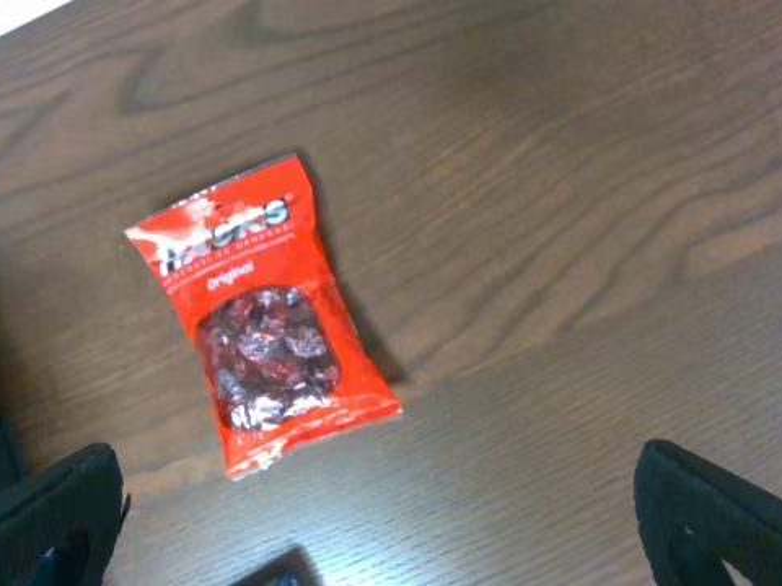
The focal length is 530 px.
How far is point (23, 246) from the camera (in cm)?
36.0
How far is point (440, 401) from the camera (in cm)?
31.7
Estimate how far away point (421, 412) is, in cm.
31.8
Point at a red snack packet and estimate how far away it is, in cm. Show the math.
Location: (232, 251)
Opposite edges: (209, 187), (313, 440)
Apparent size = sqrt((313 - 209)**2 + (440 - 187)**2) = 274 px
Real size ~ 16.4 cm
Depth = focal length * real size / apparent size = 530 * 16.4 / 274 = 31.7 cm
